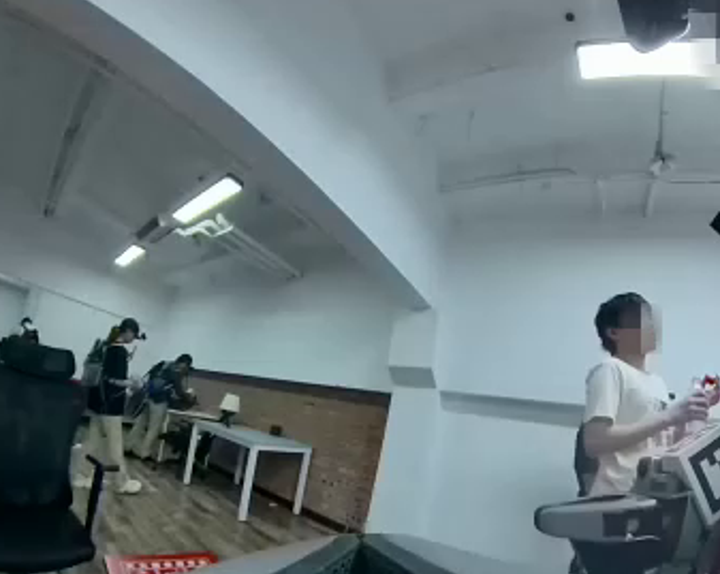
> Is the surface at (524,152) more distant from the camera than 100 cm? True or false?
true
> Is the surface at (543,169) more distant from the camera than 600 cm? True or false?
false
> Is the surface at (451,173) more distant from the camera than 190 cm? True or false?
true
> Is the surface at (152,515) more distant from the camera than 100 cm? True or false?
true
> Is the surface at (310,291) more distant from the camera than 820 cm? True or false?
false
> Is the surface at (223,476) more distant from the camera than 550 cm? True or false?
false
